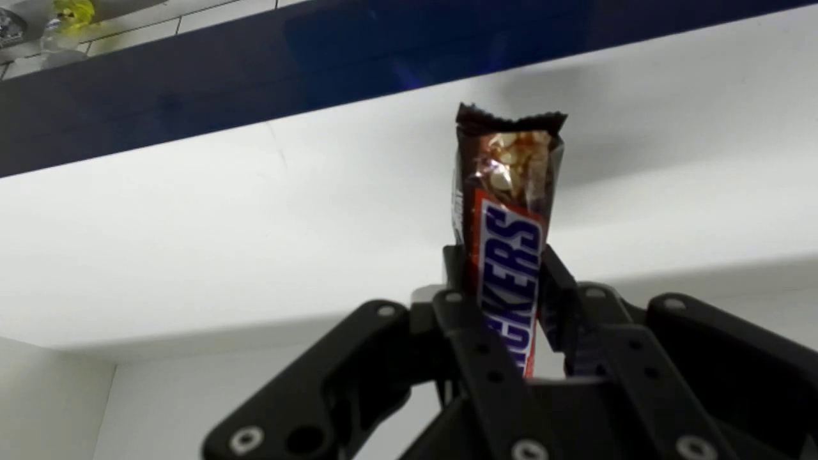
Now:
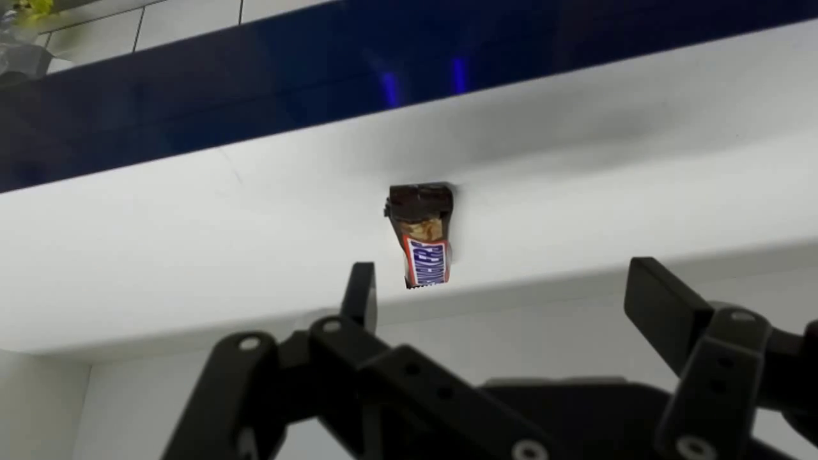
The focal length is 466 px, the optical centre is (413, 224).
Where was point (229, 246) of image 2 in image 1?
[263, 236]
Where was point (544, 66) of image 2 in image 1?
[609, 36]
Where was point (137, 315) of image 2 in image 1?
[165, 311]
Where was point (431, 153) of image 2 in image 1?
hidden
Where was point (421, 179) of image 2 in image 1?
hidden
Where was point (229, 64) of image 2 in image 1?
[276, 42]
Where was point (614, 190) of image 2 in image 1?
[669, 183]
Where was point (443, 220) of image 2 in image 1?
moved
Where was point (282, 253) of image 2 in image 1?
[317, 246]
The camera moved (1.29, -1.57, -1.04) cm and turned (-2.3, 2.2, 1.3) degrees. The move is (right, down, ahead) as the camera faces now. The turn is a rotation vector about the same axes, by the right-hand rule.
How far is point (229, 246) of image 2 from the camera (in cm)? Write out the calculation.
Match in image 1: (263, 236)
Lens distortion: small
With the camera's turn undone = (263, 236) rotated by (2.3, -2.2, -1.3) degrees = (243, 221)
Parallax in y = 221 - 246 = -25 px
Pixels from centre = 221 - 224 = -3 px
Depth = (focal length × move down - pixels from centre × move ahead) / parallax = (466 × (-1.57) - (-3) × (-1.04)) / (-25) = (-731.62 - 3.12) / (-25) = -734.74 / (-25) = 29.4 cm
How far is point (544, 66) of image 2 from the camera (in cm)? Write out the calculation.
Match in image 1: (609, 36)
Lens distortion: small
With the camera's turn undone = (609, 36) rotated by (2.3, -2.2, -1.3) degrees = (587, 13)
Parallax in y = 13 - 66 = -53 px
Pixels from centre = 13 - 224 = -211 px
Depth = (focal length × move down - pixels from centre × move ahead) / parallax = (466 × (-1.57) - (-211) × (-1.04)) / (-53) = (-731.62 - 219.44) / (-53) = -951.06 / (-53) = 17.9 cm
